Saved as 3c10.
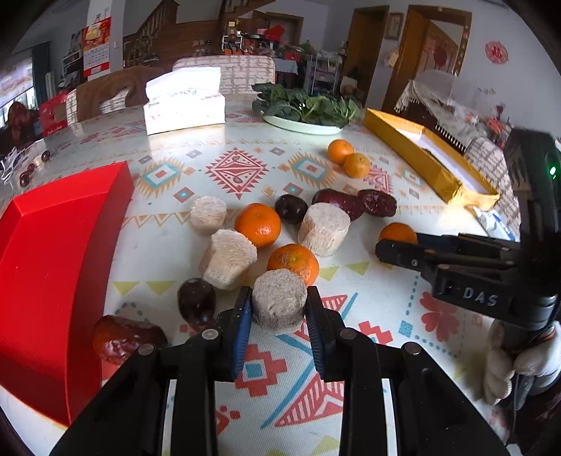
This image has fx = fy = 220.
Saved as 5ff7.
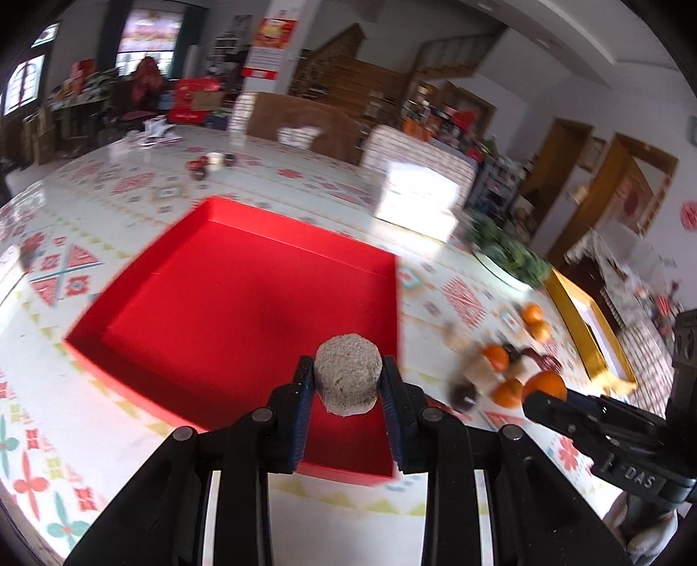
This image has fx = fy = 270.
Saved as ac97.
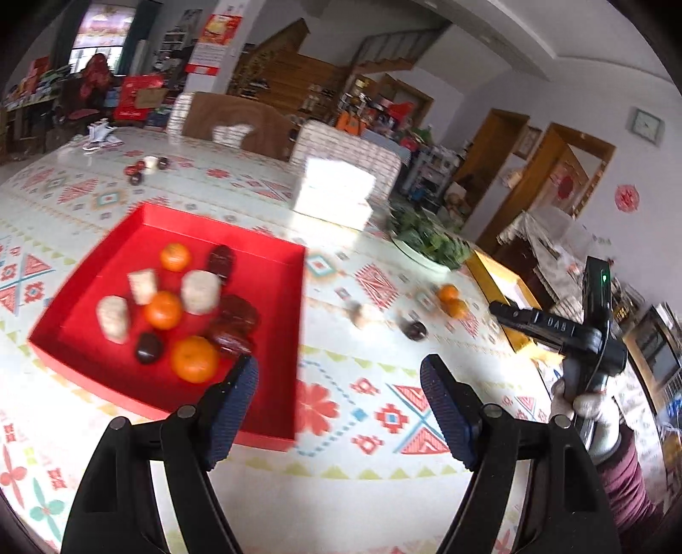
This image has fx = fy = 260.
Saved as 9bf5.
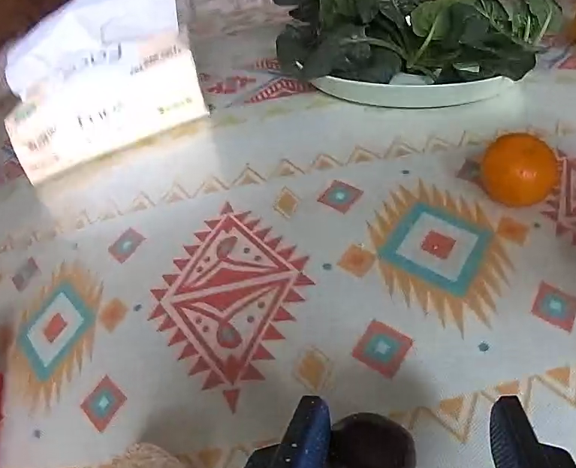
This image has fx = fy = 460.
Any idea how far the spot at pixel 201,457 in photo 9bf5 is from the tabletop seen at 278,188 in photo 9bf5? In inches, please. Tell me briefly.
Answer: 5 inches
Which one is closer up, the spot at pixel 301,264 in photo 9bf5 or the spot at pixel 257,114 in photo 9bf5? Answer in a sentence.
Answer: It's the spot at pixel 301,264 in photo 9bf5.
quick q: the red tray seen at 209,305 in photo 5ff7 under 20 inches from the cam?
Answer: yes
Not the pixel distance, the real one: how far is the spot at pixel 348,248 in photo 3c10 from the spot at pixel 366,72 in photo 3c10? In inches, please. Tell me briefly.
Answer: ~141 inches
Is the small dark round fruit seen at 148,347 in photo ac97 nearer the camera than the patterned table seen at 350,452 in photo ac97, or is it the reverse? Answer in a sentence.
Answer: The small dark round fruit is in front.
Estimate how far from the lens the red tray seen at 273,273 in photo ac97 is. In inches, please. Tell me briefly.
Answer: Maybe 12 inches.
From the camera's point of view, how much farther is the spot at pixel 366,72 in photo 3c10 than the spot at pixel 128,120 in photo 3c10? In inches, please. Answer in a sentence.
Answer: The gap is 85 inches.
